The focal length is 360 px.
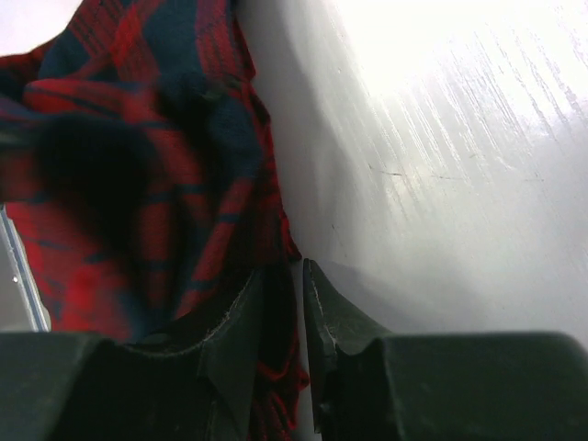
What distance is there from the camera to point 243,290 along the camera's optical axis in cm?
10.9

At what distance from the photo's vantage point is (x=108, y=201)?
136 millimetres

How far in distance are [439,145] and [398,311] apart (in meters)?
0.057

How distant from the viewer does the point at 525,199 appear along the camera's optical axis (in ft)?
0.320

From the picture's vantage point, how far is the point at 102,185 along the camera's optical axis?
13.4cm

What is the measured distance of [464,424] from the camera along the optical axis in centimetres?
2.9

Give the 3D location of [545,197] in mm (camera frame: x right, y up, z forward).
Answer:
(66, 7, 95)

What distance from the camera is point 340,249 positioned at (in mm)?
137

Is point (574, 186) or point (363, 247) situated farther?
point (363, 247)

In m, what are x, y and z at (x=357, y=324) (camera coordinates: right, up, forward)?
(0.014, -0.023, 0.082)

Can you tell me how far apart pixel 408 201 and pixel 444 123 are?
0.026 metres

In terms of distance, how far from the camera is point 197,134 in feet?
0.416

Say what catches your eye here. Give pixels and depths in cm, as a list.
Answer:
- plaid skirt (139,165): 13.3 cm

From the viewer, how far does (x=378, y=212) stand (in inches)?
4.94

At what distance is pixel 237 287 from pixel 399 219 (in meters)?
0.057

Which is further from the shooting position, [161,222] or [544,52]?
[161,222]

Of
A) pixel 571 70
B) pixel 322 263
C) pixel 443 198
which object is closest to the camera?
pixel 571 70

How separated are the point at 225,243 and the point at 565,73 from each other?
102 mm
